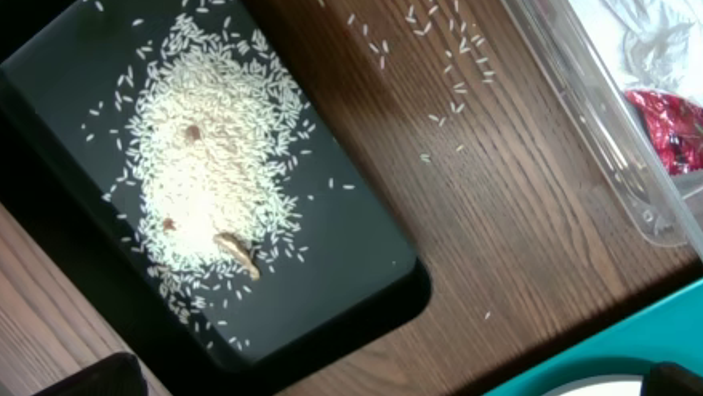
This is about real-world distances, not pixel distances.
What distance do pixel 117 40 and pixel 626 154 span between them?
30.7cm

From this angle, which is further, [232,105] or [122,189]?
[122,189]

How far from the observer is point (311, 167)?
1.065 ft

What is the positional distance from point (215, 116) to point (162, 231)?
0.087 meters

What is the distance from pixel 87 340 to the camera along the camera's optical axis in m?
0.386

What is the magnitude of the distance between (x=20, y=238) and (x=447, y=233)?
0.286 metres

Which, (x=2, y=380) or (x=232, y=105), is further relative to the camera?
(x=2, y=380)

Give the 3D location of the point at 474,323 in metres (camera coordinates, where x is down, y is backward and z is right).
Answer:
(0.084, -0.344, 0.083)

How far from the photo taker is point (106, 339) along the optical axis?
1.260 feet

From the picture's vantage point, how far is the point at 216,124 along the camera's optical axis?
323mm

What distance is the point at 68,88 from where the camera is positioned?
13.05 inches

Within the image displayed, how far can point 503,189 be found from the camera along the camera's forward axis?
1.032 feet

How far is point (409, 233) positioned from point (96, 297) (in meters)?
0.198

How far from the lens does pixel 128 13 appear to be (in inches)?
12.26

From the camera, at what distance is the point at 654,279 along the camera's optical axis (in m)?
0.319

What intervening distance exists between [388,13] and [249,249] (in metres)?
0.171

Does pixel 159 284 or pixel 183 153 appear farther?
pixel 159 284

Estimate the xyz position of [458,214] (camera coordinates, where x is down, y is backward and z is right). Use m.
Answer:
(0.010, -0.323, 0.068)

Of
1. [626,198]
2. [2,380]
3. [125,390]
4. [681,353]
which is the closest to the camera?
[125,390]

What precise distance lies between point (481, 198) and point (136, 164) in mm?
217

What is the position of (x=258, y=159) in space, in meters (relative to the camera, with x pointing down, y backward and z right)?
(-0.024, -0.327, -0.056)

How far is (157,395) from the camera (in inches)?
15.48

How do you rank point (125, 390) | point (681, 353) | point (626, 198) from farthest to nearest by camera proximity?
point (681, 353) → point (626, 198) → point (125, 390)
